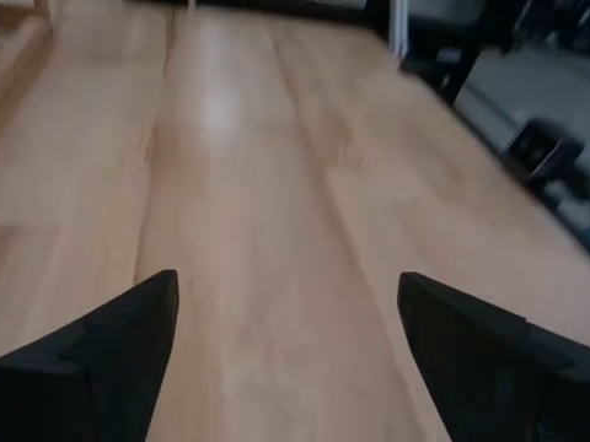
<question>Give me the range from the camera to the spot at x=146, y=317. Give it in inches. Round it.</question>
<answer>About 3 inches</answer>
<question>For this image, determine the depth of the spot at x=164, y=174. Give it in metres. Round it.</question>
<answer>About 0.29 metres</answer>
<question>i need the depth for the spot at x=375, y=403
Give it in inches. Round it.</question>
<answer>About 8 inches</answer>
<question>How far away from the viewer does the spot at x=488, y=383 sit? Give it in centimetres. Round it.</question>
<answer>About 8 centimetres</answer>
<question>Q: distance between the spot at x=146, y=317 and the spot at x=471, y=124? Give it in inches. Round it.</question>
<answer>About 19 inches</answer>
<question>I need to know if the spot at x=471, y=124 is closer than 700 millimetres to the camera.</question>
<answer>Yes</answer>
